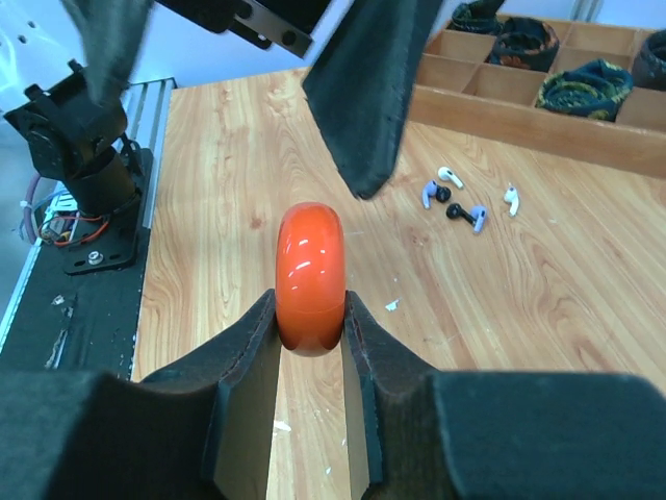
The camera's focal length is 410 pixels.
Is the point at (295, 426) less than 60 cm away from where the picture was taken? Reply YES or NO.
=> YES
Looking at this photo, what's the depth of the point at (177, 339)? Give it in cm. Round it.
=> Somewhere near 35 cm.
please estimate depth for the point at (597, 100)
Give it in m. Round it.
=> 0.45 m, roughly.
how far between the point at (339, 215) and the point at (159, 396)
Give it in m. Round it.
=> About 0.39 m.
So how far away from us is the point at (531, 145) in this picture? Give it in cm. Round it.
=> I'd say 47 cm.
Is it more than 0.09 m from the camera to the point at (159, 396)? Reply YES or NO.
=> NO
